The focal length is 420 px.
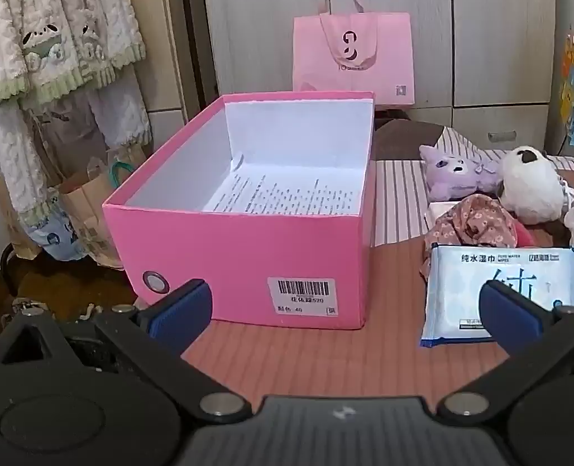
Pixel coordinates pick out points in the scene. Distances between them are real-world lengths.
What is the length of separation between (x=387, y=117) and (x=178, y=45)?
714 millimetres

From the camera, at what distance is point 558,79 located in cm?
101.5

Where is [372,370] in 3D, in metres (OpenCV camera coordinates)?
(0.059, 0.100, 0.285)

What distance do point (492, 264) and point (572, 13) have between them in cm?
108.8

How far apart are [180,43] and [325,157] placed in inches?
37.43

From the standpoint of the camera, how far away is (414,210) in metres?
0.450

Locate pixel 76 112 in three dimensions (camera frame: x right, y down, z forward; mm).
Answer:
(-752, -396, 1291)

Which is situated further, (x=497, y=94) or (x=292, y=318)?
(x=497, y=94)

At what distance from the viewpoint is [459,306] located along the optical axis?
0.866 feet

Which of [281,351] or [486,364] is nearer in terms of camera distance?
[486,364]

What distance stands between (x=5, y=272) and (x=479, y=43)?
73.50 inches

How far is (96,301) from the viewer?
1.365 m

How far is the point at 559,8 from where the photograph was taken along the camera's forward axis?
36.46 inches

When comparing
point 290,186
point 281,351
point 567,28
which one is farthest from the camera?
point 567,28

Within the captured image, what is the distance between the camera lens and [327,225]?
0.264m

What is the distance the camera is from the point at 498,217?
1.049 ft

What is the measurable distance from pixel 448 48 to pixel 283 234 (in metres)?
1.025

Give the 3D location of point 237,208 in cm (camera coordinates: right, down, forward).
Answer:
(-5.9, -2.8, 48.9)

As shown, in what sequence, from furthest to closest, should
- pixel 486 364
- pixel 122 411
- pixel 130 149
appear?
pixel 130 149, pixel 486 364, pixel 122 411

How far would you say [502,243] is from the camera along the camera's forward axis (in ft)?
1.001

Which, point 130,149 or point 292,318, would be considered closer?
point 292,318

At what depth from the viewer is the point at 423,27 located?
1006mm

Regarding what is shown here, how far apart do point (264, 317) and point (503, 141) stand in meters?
1.162
